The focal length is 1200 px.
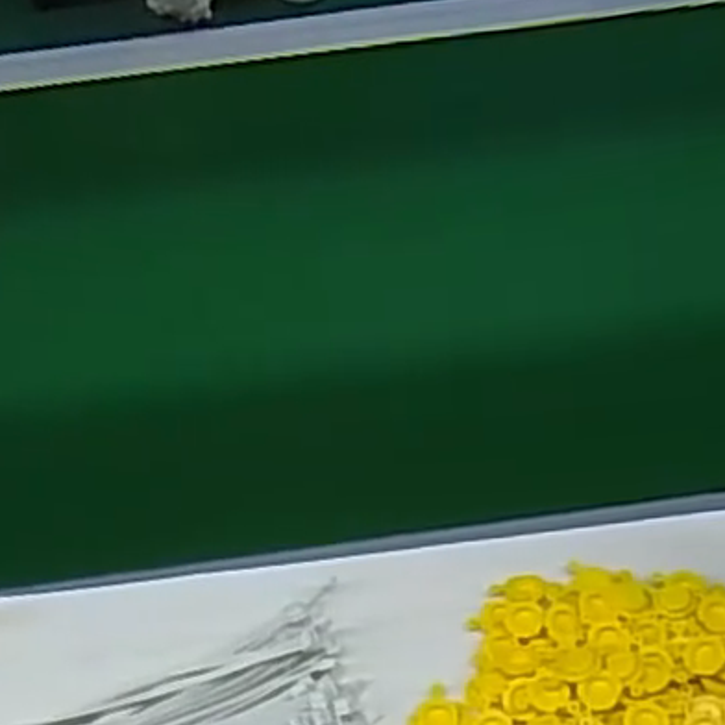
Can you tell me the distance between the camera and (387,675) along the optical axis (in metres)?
0.49

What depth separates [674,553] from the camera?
53.6cm

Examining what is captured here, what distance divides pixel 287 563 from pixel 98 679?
0.306 ft

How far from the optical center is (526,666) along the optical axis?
0.48 meters

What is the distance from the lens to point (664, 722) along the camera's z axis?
45.3 cm

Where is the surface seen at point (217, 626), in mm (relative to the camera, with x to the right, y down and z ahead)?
(-62, 113, 511)

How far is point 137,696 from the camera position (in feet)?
1.62

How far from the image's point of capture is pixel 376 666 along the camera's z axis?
0.50 meters

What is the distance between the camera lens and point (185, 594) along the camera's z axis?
51.5cm

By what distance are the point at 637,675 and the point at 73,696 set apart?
233 mm

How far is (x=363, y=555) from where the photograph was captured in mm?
529

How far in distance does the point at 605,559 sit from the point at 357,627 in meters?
0.12

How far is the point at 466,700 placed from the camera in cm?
48.1

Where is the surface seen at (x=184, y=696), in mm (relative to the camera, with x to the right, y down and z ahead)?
(-73, 136, 484)

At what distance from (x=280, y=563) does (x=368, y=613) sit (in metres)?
0.04

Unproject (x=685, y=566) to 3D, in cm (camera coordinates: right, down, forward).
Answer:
(14.4, 9.1, 52.9)

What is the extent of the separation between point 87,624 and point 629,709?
22.9 centimetres
